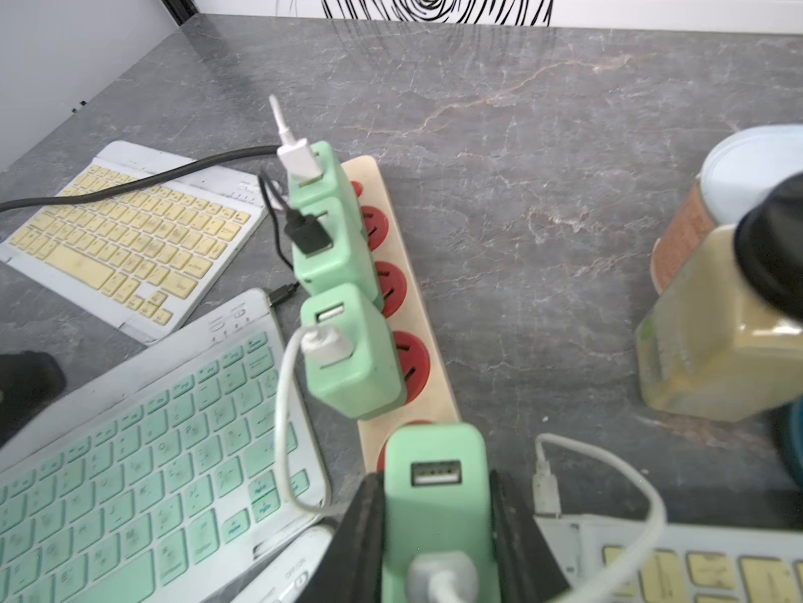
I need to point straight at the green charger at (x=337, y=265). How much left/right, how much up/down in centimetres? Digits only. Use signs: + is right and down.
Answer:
[-4.3, -3.5]
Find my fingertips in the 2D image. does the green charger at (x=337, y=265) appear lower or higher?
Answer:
higher
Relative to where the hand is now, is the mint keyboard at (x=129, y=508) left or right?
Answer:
left
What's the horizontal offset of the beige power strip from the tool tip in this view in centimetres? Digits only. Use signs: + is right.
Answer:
-0.3
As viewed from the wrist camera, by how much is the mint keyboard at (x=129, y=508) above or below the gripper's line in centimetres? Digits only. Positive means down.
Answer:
+9.0
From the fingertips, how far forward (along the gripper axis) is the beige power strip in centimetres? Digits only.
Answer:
5.7
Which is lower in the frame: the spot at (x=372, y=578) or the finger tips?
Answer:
the spot at (x=372, y=578)
